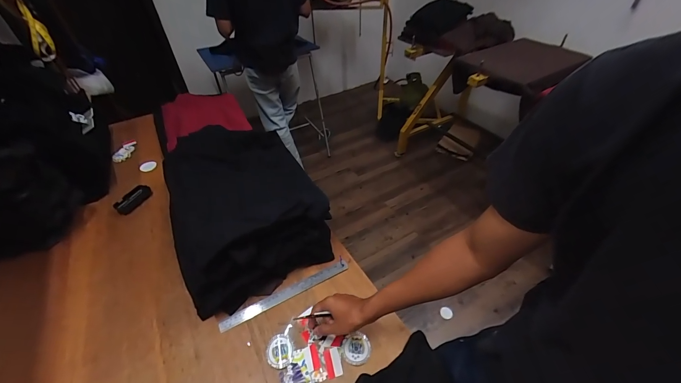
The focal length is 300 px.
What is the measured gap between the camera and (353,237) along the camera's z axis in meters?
1.82

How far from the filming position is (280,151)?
100.6cm

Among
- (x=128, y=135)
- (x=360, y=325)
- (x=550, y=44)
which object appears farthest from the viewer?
(x=550, y=44)

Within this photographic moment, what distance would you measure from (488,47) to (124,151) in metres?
2.11

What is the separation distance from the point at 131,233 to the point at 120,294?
0.645ft

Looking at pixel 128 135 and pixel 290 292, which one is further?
pixel 128 135

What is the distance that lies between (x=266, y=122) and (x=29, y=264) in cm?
128.9

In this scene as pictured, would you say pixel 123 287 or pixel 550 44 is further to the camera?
pixel 550 44

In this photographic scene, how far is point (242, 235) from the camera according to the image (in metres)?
0.62

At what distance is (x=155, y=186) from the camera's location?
3.262 ft

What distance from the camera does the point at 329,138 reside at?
105.51 inches

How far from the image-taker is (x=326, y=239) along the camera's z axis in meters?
0.75

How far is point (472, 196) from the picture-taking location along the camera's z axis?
2.05m

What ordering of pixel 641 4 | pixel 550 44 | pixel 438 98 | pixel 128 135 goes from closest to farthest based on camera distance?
1. pixel 128 135
2. pixel 641 4
3. pixel 550 44
4. pixel 438 98

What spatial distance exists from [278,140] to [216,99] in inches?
21.65

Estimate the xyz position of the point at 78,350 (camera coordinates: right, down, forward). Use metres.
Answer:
(-0.562, 0.341, 0.639)

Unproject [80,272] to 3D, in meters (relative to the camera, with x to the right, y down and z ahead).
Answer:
(-0.689, 0.215, 0.790)

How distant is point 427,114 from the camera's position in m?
2.54

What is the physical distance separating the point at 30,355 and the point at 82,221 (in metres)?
0.39

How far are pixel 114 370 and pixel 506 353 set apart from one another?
2.390 feet

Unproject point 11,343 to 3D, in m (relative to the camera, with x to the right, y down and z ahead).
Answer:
(-0.719, 0.332, 0.652)

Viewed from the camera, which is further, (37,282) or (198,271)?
(37,282)

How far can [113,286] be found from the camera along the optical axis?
0.76 metres
